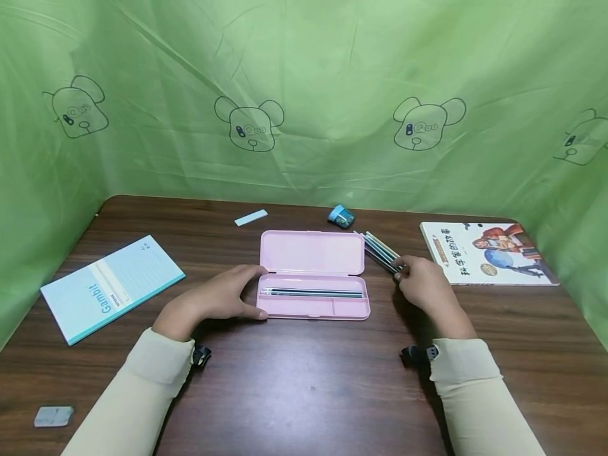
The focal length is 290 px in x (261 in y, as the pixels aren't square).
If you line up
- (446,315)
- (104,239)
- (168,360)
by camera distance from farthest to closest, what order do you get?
(104,239) > (446,315) > (168,360)

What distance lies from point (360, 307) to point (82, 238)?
23.18 inches

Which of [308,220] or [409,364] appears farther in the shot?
[308,220]

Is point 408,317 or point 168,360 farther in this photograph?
point 408,317

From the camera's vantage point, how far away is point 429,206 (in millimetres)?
710

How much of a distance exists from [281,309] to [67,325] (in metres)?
0.356

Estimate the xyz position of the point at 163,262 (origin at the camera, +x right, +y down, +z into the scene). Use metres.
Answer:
(-0.276, 0.076, 0.564)

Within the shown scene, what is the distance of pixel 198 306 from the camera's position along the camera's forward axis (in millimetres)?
396

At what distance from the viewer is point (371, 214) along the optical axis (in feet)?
2.331

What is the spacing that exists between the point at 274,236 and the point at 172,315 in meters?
0.246

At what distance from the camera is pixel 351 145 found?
575mm

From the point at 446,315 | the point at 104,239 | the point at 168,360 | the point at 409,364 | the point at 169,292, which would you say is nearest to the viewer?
the point at 168,360

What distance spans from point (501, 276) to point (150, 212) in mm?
766

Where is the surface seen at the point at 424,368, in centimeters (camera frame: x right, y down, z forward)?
(19.1, 24.8, 48.2)

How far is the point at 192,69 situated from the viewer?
1.475 ft

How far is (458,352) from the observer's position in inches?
15.91

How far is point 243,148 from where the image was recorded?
1.868ft

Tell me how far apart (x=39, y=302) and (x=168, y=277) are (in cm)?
22.4

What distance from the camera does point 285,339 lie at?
495mm

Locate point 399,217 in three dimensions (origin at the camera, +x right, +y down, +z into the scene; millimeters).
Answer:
(224, -28, 710)

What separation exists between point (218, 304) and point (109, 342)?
21.4 cm

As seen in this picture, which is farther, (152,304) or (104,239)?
(104,239)

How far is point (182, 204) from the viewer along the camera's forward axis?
69.2 cm
